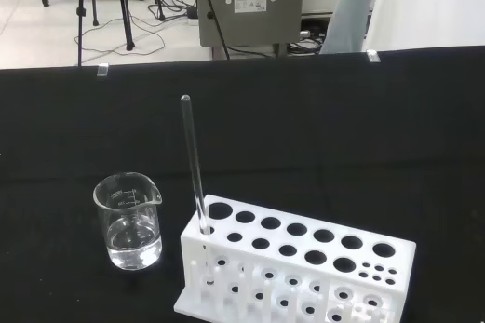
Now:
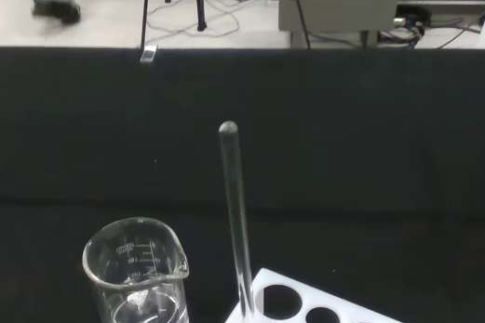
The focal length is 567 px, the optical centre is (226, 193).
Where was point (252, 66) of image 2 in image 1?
[185, 75]
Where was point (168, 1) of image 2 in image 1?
[96, 24]
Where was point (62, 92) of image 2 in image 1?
[39, 103]
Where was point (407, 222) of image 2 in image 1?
[300, 171]
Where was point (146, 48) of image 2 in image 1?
[100, 65]
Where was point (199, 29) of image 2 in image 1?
[128, 48]
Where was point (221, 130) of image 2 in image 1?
[181, 100]
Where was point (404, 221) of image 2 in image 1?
[298, 171]
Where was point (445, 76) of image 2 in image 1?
[325, 74]
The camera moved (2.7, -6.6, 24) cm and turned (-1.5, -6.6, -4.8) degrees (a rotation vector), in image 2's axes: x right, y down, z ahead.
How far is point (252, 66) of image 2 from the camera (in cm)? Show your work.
Same point in image 1: (185, 75)
Lens distortion: small
With the camera's turn undone = (185, 75) rotated by (1.5, 6.6, 4.8) degrees = (261, 59)
Disparity in x = 261 - 252 = 9 px, too small to triangulate
Depth ≈ 78.1 cm
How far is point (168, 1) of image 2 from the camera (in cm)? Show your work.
Same point in image 1: (96, 24)
Lens distortion: small
With the camera's turn undone = (96, 24) rotated by (1.5, 6.6, 4.8) degrees = (177, 3)
Disparity in x = 177 - 168 = 9 px, too small to triangulate
Depth ≈ 264.2 cm
